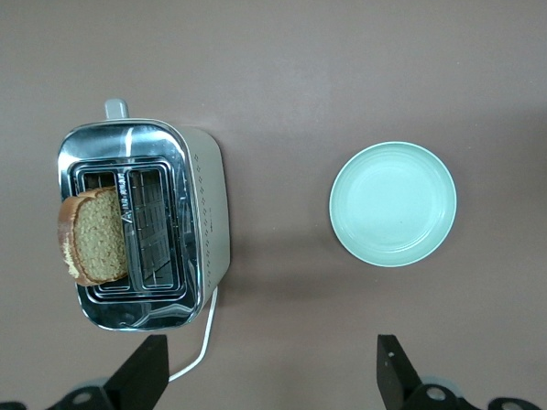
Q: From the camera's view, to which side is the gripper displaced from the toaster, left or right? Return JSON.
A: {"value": "right"}
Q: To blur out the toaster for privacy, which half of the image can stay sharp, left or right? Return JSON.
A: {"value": "right"}
